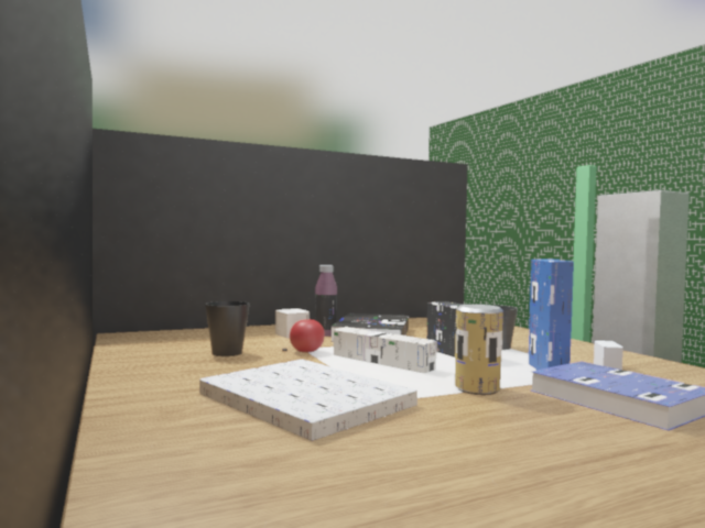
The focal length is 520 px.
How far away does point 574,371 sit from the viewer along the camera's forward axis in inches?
30.48

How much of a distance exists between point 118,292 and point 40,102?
0.933 metres

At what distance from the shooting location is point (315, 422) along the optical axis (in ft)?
1.844

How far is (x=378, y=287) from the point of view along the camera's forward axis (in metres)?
1.474

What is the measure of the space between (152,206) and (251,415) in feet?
2.455

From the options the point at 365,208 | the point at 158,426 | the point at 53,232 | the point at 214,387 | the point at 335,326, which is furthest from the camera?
the point at 365,208

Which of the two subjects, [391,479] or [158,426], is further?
[158,426]

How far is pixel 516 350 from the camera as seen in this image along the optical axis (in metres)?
1.064

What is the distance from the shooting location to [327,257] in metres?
1.407

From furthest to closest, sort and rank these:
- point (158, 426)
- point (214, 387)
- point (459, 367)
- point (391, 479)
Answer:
point (459, 367)
point (214, 387)
point (158, 426)
point (391, 479)

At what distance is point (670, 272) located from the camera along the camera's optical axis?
85.87 inches

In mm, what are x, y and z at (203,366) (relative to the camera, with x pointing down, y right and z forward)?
(172, -250, 877)

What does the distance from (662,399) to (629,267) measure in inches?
71.89

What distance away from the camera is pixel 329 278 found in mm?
1179

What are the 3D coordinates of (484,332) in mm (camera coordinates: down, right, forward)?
(96, 184, 734)

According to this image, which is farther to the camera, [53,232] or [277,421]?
[277,421]

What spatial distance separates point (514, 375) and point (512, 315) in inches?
8.70

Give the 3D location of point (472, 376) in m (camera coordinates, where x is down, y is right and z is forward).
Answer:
(0.159, 0.169, 0.740)

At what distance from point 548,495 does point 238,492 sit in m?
0.264

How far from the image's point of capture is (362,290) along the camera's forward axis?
1.455 m

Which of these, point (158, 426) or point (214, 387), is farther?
point (214, 387)

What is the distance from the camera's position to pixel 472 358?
2.426 ft

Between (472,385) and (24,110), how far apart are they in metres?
0.627
